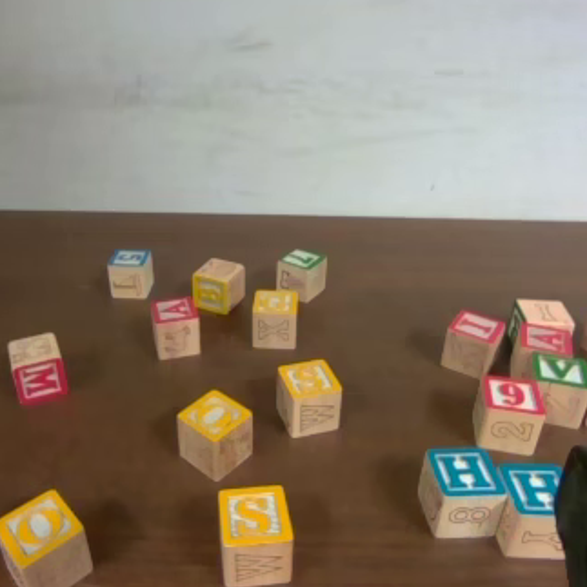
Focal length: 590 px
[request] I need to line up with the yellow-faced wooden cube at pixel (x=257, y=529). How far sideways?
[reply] That's 1.2 cm right.
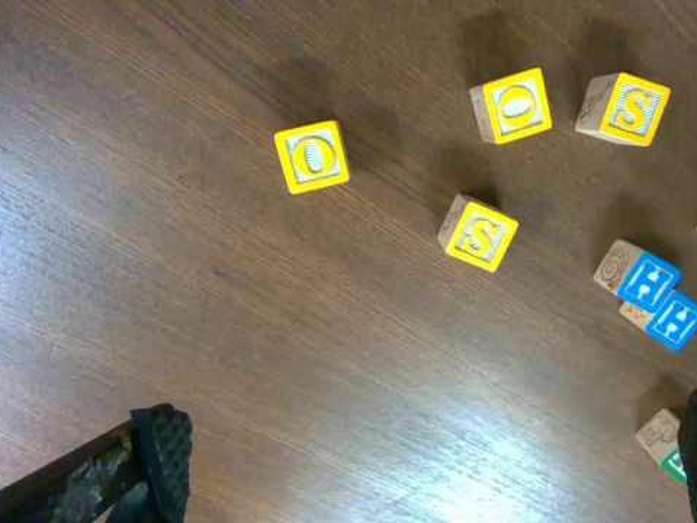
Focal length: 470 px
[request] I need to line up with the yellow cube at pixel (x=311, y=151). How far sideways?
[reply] That's 5.2 cm left.
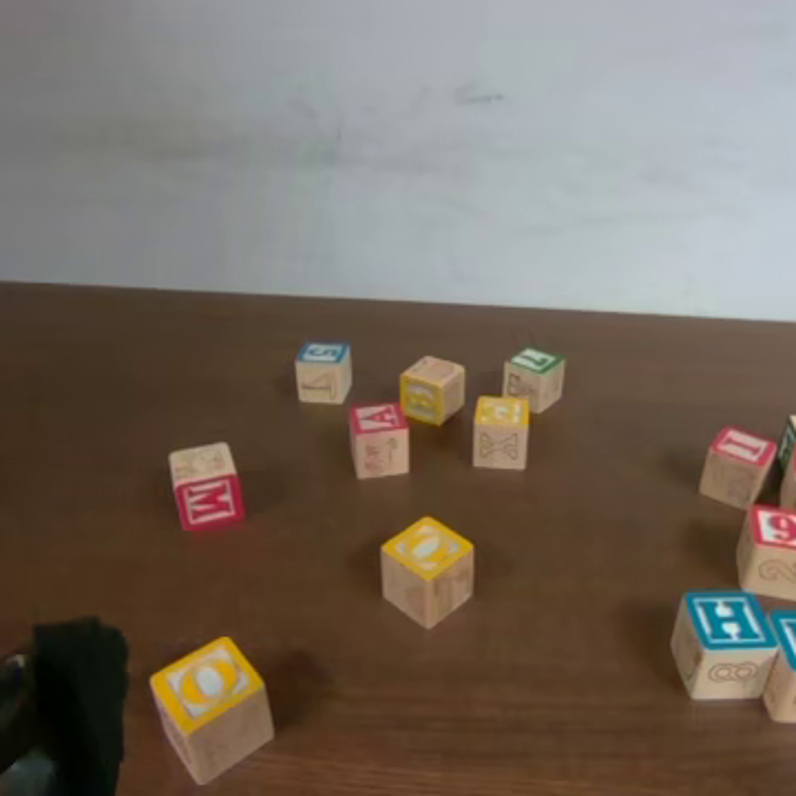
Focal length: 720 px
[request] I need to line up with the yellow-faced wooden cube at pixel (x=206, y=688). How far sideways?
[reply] That's 9.4 cm left.
